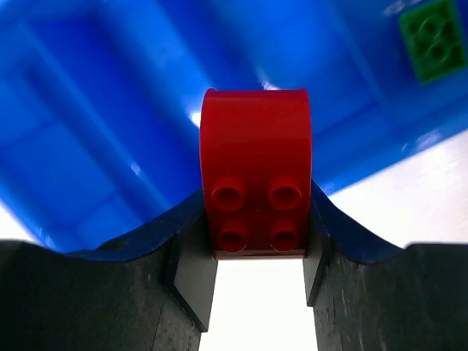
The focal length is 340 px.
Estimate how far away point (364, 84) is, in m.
0.250
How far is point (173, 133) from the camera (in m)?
0.287
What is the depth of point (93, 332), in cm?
5.1
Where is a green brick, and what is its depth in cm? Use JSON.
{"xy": [433, 38], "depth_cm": 21.2}
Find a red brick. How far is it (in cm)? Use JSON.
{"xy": [255, 157], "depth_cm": 9.9}
